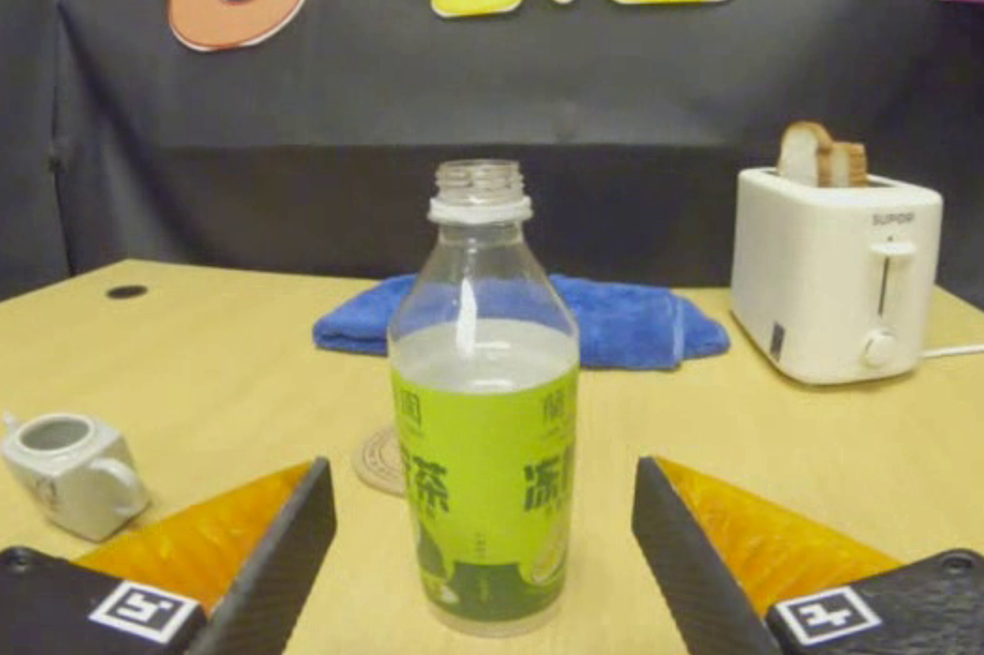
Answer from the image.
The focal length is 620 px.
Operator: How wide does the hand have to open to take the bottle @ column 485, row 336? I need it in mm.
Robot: 52 mm
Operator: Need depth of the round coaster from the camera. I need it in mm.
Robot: 338 mm
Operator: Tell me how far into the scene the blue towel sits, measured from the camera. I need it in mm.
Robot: 498 mm
